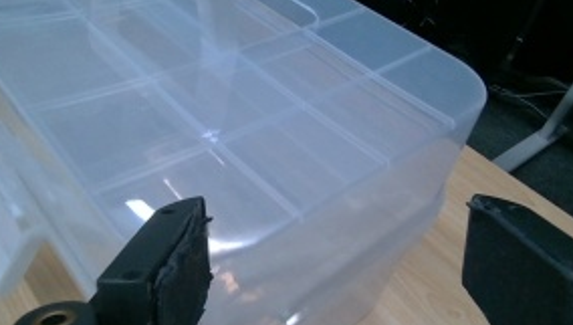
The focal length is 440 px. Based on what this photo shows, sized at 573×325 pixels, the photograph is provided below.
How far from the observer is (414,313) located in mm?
310

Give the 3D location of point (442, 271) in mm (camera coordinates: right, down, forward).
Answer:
(125, 87, 341)

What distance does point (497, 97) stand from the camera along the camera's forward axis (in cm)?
179.5

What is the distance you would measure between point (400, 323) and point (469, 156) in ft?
0.718

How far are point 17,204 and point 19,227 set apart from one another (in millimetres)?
11

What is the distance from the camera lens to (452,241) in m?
0.364

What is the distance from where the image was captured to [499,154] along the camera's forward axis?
60.02 inches

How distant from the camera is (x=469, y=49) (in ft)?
6.115

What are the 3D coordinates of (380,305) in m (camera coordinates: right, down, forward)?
(0.069, 0.105, 0.312)

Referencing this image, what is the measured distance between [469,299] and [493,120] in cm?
152.4

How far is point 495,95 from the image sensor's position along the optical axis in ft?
5.907

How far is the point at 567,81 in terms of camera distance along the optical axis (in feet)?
5.869

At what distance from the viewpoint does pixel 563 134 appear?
1.638 m

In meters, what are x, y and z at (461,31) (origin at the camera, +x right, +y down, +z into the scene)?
(0.759, -0.567, 1.920)

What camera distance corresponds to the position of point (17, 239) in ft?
0.740
